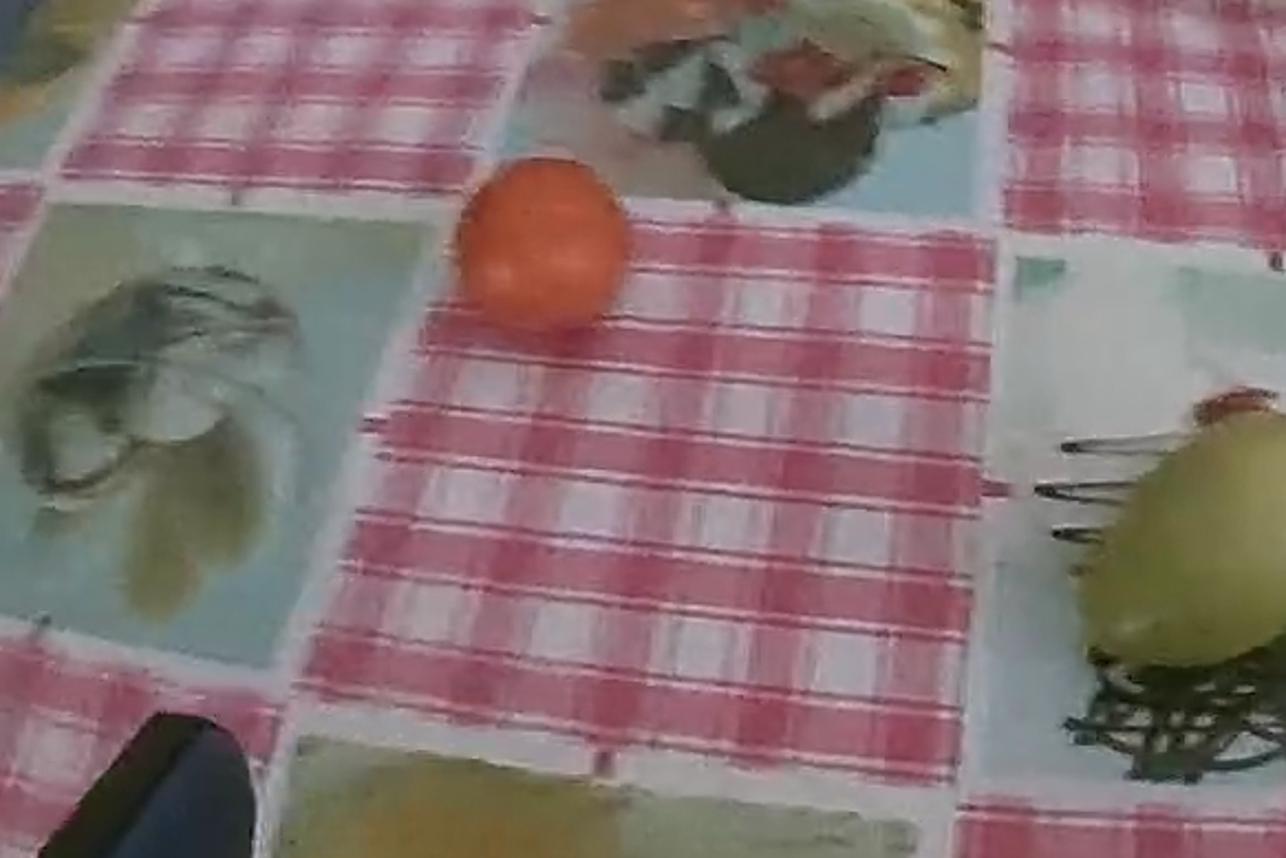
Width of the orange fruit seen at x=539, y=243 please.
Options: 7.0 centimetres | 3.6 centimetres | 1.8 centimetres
3.6 centimetres
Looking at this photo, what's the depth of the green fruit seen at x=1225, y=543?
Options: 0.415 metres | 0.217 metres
0.217 metres
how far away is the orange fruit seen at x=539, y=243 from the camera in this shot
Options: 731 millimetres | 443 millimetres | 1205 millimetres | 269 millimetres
269 millimetres
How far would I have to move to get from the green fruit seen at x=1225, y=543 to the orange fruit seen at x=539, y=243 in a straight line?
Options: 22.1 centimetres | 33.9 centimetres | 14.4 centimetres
14.4 centimetres
